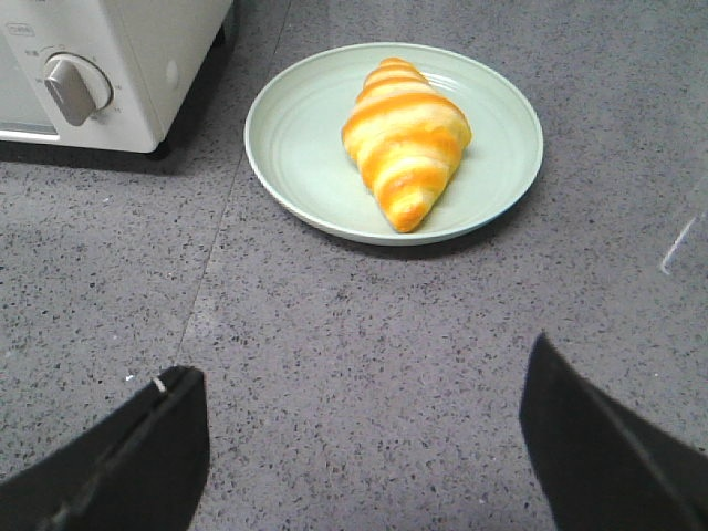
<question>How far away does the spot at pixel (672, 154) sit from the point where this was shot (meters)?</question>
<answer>0.387 meters</answer>
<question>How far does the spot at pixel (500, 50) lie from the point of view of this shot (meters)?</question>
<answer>0.469 meters</answer>
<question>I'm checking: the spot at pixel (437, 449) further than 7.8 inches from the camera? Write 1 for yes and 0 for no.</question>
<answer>1</answer>
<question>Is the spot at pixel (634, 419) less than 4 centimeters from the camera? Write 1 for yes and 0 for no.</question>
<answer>0</answer>
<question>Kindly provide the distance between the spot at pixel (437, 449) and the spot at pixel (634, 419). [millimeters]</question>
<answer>187 millimeters</answer>
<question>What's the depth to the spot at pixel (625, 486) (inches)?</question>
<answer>3.0 inches</answer>
